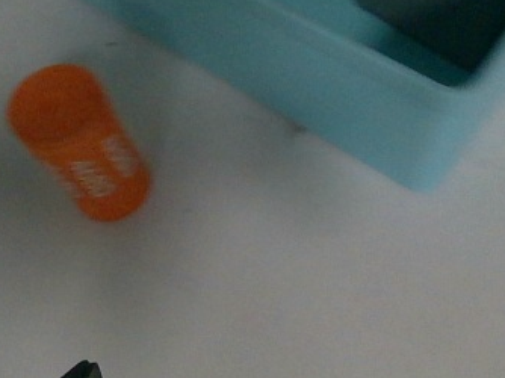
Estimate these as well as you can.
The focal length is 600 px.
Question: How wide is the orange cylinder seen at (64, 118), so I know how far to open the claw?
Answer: 38 mm

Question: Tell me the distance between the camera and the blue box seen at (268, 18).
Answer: 252 mm

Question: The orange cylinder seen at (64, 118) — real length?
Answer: 87 mm

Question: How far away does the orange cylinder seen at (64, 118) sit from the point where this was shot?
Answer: 272 mm

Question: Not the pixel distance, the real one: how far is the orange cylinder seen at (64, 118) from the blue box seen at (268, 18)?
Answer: 102 mm

